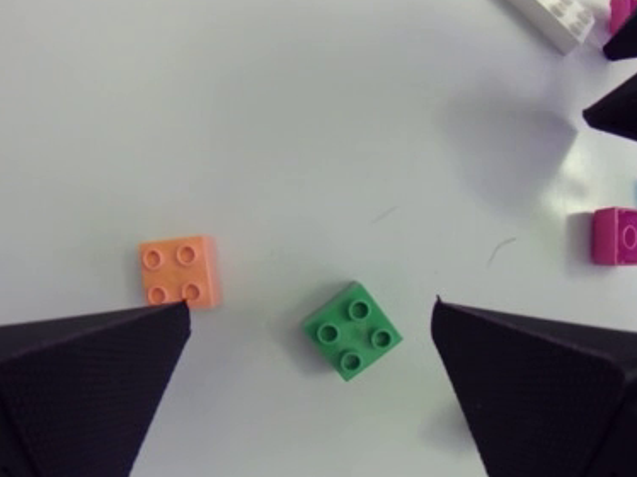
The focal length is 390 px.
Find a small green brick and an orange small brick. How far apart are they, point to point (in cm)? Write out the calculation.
Small green brick: pixel (353, 334), depth ≈ 15.6 cm
Orange small brick: pixel (179, 268), depth ≈ 15.7 cm
Difference across the image ≈ 7.9 cm
Depth difference = 15.7 - 15.6 = 0.1 cm
Total distance = √(difference across the image² + depth difference²) = √(7.9² + 0.1²) = 7.9 cm
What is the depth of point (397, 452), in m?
0.17
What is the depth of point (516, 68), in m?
0.19
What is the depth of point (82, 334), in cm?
6.1
